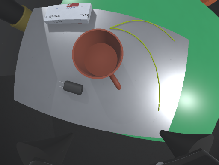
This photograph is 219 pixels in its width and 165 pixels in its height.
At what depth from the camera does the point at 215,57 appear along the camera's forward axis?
0.904ft

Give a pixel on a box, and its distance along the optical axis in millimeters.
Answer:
[68, 14], 235 millimeters

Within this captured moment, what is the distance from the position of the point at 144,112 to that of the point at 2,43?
0.662m

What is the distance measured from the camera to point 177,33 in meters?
0.269

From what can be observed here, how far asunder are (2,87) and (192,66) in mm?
1835

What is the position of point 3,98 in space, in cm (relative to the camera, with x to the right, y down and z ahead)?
(-144.6, 21.8, 94.7)

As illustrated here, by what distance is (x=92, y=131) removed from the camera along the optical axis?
0.985m

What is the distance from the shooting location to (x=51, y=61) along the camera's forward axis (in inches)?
10.66

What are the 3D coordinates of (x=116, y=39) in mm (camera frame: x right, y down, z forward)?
(13, -77, 183)

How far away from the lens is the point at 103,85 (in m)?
0.278

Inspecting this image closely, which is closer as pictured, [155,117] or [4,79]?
[155,117]

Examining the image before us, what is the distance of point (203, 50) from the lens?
273 mm

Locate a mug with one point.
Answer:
[98, 54]

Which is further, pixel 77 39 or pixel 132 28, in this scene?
pixel 132 28

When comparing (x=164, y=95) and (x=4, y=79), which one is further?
(x=4, y=79)

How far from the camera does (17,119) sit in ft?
3.186

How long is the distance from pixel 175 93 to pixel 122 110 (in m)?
0.170

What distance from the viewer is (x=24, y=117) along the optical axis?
0.969 metres

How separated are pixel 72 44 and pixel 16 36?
43.1 centimetres

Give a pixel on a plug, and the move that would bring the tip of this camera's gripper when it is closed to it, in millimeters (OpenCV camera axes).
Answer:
(72, 87), offset (-97, -38, 160)
